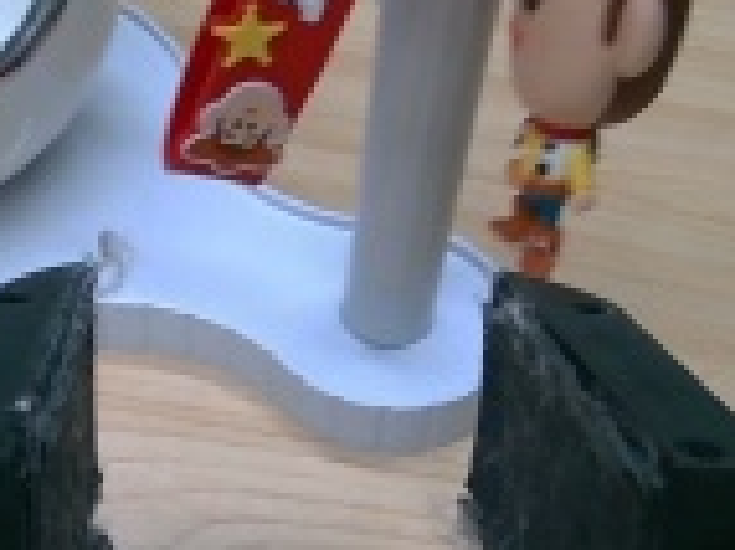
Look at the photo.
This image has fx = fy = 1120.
### Need the closer of point [660, 203] and point [542, 95] to the camera.
(1) point [542, 95]
(2) point [660, 203]
1

### From the camera, how far is point [583, 7]?
(1) 17 cm
(2) 8 cm
1

### Is point [393, 254] farther from the camera than point [264, 84]?
(1) Yes
(2) No
1

### Find the distance between point [59, 105] and the camera.
(1) 24 cm
(2) 12 cm
1

### Tell me how far into the scene point [418, 388] sits, measured from the camera.
(1) 36 cm
(2) 24 cm
2

### Determine the distance from point [418, 388] to point [660, 203].
(1) 5 cm
(2) 10 cm
(3) 1 cm
(4) 3 cm
2

